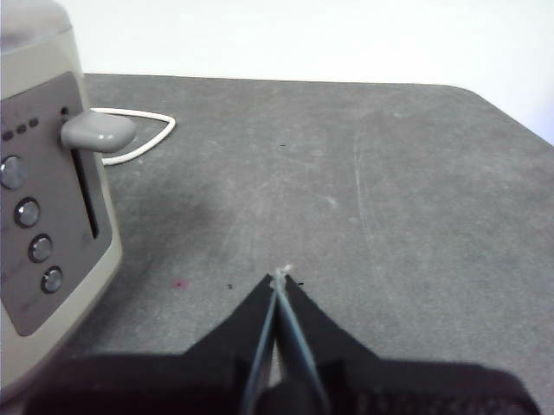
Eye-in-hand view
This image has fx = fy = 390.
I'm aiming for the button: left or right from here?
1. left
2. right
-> 1
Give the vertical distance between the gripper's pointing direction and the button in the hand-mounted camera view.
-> 0.5 cm up
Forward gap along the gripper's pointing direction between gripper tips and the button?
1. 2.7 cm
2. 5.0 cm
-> 2
